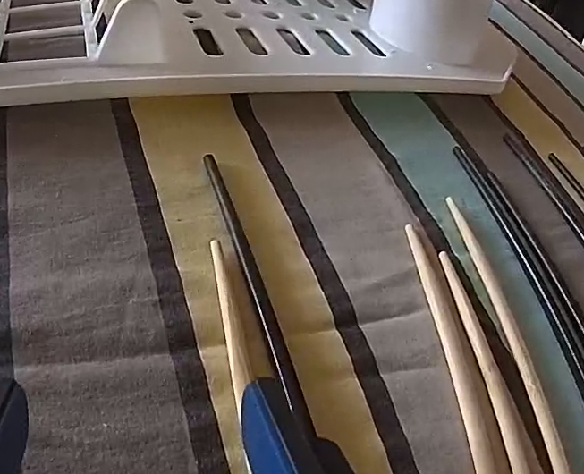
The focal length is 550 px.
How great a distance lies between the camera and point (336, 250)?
0.190 m

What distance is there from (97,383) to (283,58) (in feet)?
0.594

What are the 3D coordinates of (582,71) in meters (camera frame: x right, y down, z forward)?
(0.251, -0.132, 0.397)

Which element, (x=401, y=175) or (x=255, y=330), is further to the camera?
(x=401, y=175)

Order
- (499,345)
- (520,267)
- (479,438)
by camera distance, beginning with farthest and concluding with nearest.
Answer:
(520,267), (499,345), (479,438)

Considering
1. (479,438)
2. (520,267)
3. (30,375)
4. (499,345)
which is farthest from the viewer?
(520,267)

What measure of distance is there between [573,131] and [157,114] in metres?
0.257

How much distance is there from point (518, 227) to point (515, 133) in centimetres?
8.3

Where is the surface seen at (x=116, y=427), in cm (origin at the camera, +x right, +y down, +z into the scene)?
(-4.3, 4.9, 12.8)

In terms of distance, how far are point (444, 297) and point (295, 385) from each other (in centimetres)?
6.7

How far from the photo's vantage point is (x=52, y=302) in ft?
0.482

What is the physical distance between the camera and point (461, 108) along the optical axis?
285 millimetres

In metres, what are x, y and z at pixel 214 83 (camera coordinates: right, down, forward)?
(-0.030, -0.063, 0.219)

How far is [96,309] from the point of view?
5.89 inches

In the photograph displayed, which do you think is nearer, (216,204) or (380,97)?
(216,204)

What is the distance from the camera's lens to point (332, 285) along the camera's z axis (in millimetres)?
179

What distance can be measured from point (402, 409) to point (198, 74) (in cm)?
14.8

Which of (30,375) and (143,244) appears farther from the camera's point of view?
(143,244)

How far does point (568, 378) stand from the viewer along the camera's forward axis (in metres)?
0.179

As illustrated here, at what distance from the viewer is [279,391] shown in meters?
0.117

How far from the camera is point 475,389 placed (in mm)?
163

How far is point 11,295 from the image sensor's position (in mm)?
145

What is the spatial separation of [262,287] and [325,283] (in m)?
0.023
